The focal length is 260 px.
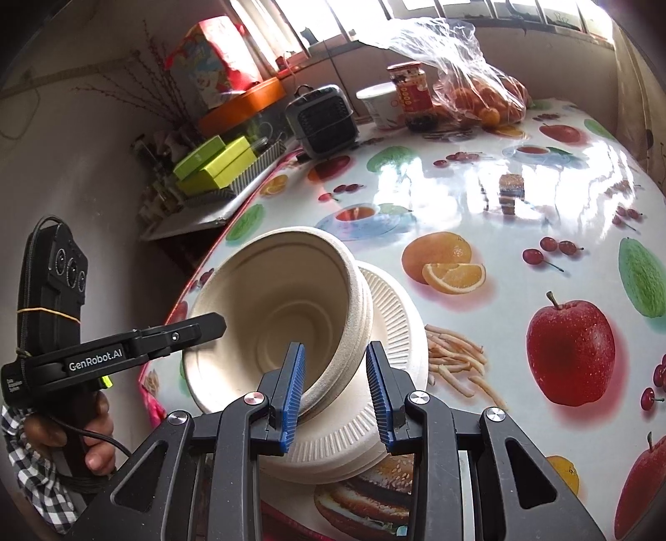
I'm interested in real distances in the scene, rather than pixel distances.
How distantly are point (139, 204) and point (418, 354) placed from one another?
1.222 m

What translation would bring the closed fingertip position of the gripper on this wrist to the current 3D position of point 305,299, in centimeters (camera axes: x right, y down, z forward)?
(-2.1, -2.5, 5.3)

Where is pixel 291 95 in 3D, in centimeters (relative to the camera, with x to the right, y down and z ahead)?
(-13.4, -60.4, 65.9)

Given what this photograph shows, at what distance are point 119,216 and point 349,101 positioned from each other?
1.007 meters

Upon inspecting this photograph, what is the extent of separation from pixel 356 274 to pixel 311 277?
2.03 inches

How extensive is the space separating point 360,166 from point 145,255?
102.8 centimetres

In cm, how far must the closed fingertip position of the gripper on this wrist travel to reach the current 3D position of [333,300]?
4.4

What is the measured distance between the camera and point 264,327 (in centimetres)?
19.1

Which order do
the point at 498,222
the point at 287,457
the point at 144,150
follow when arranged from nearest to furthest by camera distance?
1. the point at 287,457
2. the point at 498,222
3. the point at 144,150

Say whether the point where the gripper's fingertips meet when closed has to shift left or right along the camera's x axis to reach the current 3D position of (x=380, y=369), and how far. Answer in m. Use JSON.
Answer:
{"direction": "right", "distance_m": 0.018}

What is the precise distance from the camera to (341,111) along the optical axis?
1.311 feet

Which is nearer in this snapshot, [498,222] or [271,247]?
[271,247]

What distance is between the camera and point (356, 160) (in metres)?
0.402

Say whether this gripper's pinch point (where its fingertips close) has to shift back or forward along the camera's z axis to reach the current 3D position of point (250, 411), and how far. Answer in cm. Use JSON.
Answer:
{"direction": "back", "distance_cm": 5.8}

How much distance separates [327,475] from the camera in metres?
0.124

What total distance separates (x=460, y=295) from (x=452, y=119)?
0.375 meters

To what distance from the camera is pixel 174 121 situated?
729 millimetres

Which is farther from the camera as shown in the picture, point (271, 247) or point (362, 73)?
point (362, 73)

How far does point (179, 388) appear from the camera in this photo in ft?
0.820

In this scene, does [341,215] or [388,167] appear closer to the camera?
[341,215]

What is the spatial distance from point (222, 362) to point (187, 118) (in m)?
1.024

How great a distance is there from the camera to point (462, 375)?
14.7 centimetres

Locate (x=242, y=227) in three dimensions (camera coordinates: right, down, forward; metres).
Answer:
(-0.157, -0.095, 0.417)

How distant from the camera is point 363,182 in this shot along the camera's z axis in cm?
34.4

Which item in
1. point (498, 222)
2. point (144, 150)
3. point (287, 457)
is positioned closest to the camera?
point (287, 457)

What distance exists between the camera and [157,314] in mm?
971

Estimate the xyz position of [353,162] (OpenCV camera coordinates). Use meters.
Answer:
(0.035, -0.202, 0.399)
